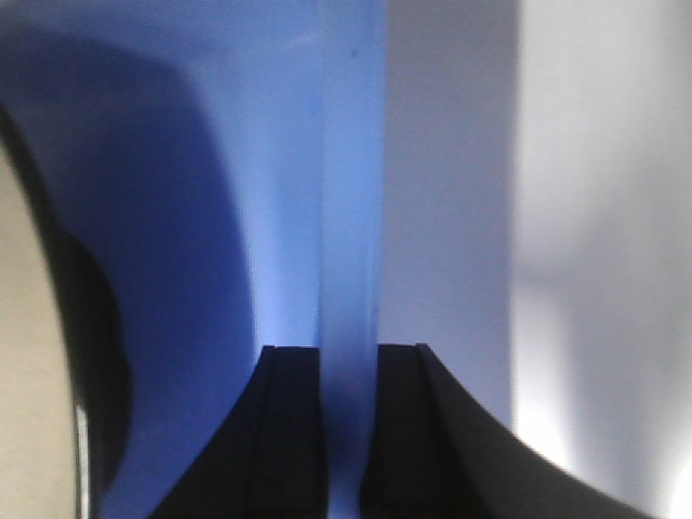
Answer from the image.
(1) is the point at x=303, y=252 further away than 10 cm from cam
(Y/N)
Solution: Y.
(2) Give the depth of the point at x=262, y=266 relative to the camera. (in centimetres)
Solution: 19.8 cm.
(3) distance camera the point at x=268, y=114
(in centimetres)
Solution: 19.4 cm.
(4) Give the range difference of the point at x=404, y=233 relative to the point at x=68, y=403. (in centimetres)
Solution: 3.4 cm.
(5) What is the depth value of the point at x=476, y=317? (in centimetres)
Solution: 17.7 cm.
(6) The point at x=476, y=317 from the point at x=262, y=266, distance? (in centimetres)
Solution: 7.9 cm.
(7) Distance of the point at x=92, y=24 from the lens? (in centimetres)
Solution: 18.1 cm.
